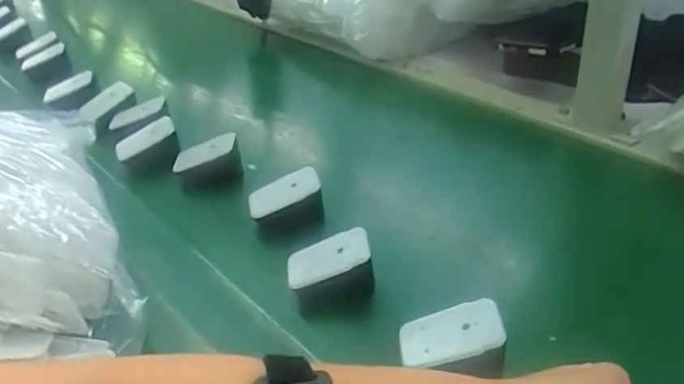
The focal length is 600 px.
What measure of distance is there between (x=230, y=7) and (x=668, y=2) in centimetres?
64.0

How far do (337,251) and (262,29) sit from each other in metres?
0.582

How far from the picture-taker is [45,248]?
0.410 metres

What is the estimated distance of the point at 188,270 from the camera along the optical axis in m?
0.536

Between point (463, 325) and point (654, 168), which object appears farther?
point (654, 168)

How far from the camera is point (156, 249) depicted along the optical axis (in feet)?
1.831

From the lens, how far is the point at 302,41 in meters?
0.912

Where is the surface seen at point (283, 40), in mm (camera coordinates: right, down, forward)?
(-93, -241, 952)

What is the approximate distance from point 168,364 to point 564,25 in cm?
69.0

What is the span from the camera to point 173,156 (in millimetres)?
641

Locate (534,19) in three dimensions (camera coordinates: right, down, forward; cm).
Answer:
(23.9, -21.5, 74.7)

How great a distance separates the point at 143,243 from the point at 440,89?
1.264ft

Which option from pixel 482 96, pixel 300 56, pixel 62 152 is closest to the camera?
pixel 62 152

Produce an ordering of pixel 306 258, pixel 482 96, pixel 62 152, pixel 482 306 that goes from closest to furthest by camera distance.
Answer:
pixel 482 306, pixel 306 258, pixel 62 152, pixel 482 96

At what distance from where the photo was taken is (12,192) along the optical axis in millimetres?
425

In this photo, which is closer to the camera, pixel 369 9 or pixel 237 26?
pixel 369 9

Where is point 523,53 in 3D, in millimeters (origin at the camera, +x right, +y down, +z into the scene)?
(198, -151, 653)

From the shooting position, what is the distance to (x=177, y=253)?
0.552 meters

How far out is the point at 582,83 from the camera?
0.651 metres

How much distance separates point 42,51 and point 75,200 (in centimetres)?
47.9

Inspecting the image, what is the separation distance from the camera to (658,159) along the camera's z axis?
0.555m

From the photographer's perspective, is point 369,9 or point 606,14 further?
point 369,9

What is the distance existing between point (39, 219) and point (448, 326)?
286 millimetres
